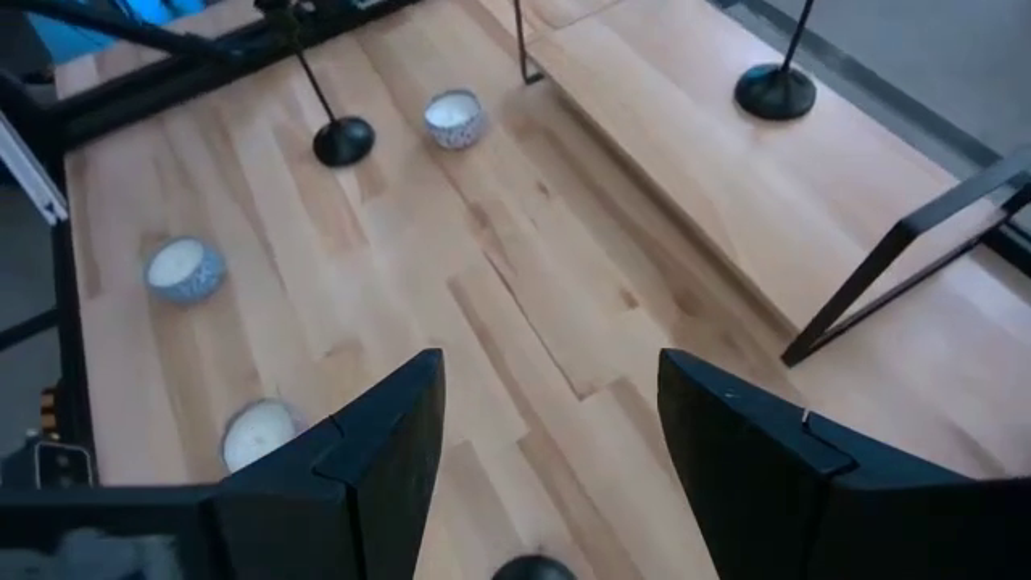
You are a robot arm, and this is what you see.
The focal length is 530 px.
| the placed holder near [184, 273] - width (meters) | 0.060 |
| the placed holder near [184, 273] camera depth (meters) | 0.467 |
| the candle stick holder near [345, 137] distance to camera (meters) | 0.559 |
